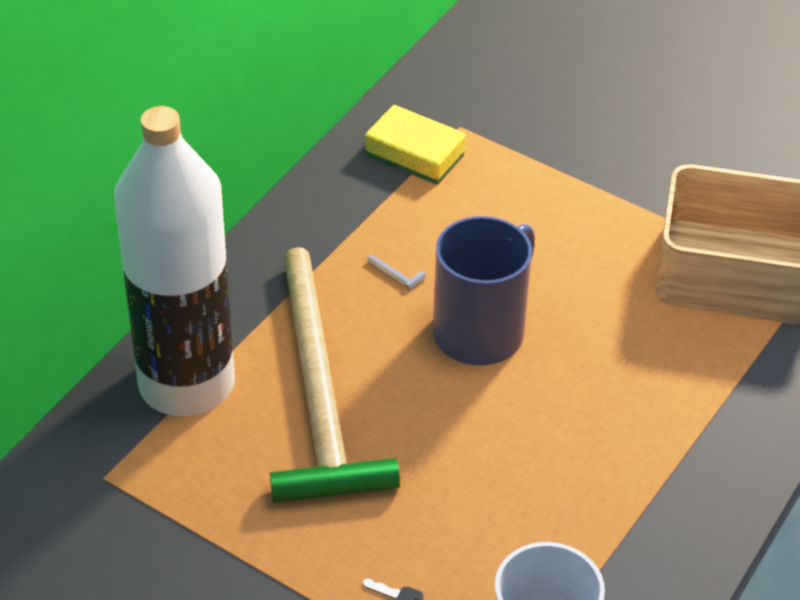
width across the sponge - 0.06 m
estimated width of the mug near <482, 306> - 0.08 m
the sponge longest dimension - 0.09 m
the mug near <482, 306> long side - 0.14 m
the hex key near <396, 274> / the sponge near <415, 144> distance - 0.17 m
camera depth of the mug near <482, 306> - 1.65 m
